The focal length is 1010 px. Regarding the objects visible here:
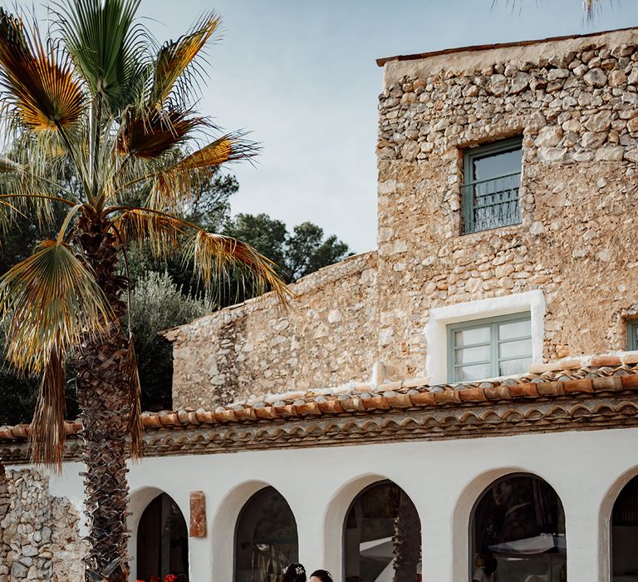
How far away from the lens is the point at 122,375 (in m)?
10.3

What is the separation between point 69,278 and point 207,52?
311 centimetres

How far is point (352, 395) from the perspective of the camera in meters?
10.5

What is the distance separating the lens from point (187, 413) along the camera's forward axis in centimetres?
1191

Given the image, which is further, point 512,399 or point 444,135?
point 444,135

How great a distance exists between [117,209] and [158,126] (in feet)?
3.09

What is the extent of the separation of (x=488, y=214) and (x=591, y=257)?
163 cm

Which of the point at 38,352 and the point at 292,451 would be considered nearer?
the point at 38,352

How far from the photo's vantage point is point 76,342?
993 cm

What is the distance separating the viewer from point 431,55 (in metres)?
14.2

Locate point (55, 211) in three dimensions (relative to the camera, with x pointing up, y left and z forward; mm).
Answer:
(2147, 7137, 27453)

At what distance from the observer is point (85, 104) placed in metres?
10.1

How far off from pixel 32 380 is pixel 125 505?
12346 millimetres

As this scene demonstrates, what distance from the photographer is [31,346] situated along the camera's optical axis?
28.8 ft

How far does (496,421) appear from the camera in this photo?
995cm

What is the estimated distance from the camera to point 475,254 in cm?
1350

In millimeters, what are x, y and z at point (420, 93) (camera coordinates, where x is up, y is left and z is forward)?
(2791, -1440, 14352)

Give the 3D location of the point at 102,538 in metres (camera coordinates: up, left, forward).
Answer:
(-2.46, 2.16, 10.11)

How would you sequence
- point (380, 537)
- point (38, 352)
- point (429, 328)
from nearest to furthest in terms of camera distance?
point (38, 352), point (380, 537), point (429, 328)

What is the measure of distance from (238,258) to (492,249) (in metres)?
3.95

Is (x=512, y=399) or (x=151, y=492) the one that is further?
(x=151, y=492)

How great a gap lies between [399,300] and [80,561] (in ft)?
18.2

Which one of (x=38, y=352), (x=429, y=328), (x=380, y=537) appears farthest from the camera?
(x=429, y=328)
